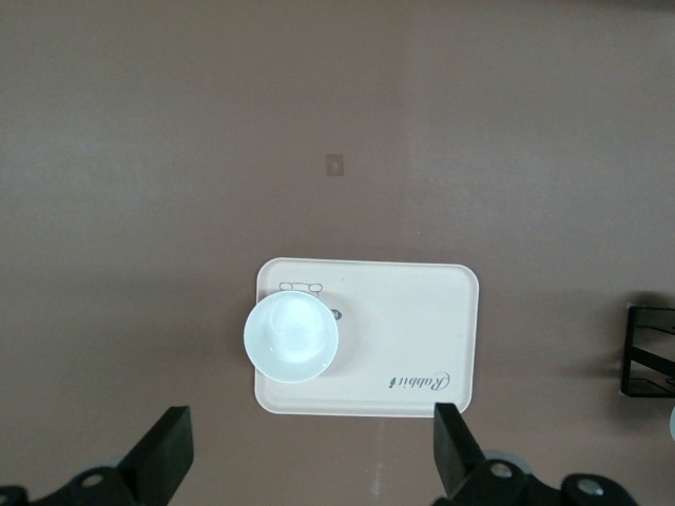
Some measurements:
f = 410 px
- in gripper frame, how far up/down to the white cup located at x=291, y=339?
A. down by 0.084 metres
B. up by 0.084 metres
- A
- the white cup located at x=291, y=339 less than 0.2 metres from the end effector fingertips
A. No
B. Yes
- A
